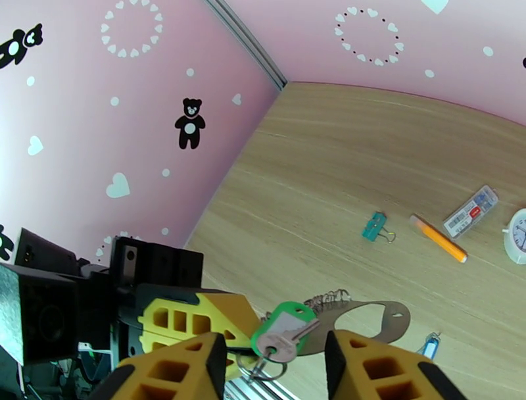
If the image is given a quarter turn counterclockwise, would the teal binder clip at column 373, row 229 end up below or above the green key at column 289, row 317? above
To push the teal binder clip toward the green key at column 289, row 317, which side of the teal binder clip does my hand go on, left or right, from the camera's view? right
If a second camera were placed far out along the first camera's view direction, facing back at it, which object would it see as closer, the teal binder clip or the green key at column 289, row 317? the teal binder clip
Flicking between left and right images of a stereo camera here, which would appear to jump less: the green key at column 289, row 317 or the teal binder clip? the teal binder clip
